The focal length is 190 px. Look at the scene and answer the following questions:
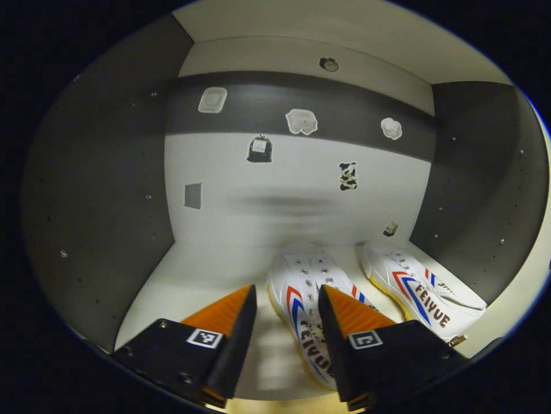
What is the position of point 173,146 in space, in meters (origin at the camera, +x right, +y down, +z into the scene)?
(-0.154, -0.103, 0.232)

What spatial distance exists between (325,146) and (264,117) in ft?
0.334

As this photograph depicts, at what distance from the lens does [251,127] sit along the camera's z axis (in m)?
0.232

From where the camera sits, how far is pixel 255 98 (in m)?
0.214

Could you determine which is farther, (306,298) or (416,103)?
(416,103)

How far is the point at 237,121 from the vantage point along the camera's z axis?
0.227 metres

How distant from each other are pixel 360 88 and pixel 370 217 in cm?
26.2

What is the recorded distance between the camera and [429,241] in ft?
0.918

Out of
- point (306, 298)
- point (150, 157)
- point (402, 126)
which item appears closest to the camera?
point (306, 298)

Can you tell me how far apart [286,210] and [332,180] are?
0.090 metres

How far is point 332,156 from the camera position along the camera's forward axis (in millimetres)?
257

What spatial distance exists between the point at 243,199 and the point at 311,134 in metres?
0.151

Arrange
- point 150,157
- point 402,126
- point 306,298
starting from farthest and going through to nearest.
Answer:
point 402,126, point 150,157, point 306,298

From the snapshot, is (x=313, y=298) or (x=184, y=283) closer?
(x=313, y=298)

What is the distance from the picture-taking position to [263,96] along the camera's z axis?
0.214m

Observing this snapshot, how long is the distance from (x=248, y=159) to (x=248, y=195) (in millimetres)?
62

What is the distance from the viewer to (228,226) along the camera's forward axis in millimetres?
295

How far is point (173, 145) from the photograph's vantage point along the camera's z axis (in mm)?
231

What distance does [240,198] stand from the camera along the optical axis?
0.906ft

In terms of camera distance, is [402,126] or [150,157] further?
[402,126]

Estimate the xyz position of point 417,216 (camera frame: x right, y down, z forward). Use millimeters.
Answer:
(314, 22, 318)

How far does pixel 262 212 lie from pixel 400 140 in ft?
0.925

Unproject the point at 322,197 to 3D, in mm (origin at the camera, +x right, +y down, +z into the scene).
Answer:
(75, -17, 285)
